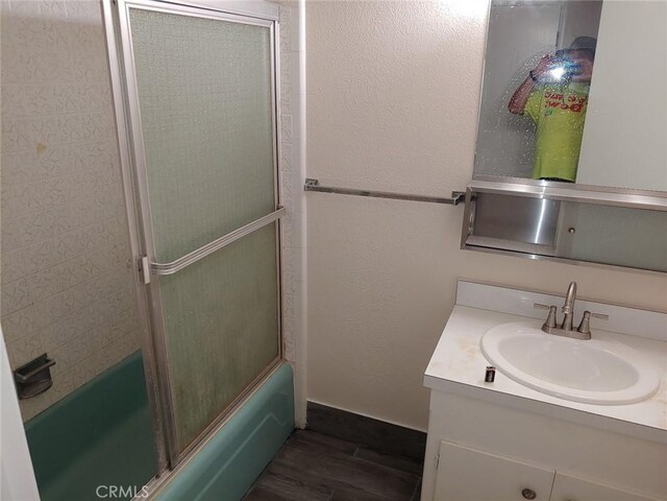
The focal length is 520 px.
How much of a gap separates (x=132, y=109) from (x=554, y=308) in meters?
1.31

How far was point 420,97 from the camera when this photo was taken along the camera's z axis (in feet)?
5.45

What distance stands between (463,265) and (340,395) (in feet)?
2.63

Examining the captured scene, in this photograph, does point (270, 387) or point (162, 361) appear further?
point (270, 387)

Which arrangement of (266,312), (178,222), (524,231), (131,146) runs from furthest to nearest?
(266,312)
(524,231)
(178,222)
(131,146)

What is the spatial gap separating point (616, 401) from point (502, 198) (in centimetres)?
67

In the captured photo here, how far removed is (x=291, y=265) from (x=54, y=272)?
0.83 metres

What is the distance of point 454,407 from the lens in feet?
4.68

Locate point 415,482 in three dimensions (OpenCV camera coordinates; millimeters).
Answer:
(313, 888, 1985)

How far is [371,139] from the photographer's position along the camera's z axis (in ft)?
5.82

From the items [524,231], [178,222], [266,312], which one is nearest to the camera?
[178,222]

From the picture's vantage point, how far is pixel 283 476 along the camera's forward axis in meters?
2.01

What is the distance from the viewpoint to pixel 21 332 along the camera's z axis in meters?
1.67

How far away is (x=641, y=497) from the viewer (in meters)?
1.31

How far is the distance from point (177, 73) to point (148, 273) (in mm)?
513

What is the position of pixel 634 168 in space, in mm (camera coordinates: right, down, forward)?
(862, -235, 1487)

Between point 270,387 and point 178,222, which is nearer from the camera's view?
point 178,222

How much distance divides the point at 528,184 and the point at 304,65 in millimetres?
845

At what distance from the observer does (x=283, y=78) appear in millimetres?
1804

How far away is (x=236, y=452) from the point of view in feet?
5.87

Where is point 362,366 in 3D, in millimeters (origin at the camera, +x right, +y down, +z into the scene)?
(115, 467, 2082)

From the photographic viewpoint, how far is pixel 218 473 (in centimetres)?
170

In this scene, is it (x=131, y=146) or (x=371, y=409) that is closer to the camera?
(x=131, y=146)
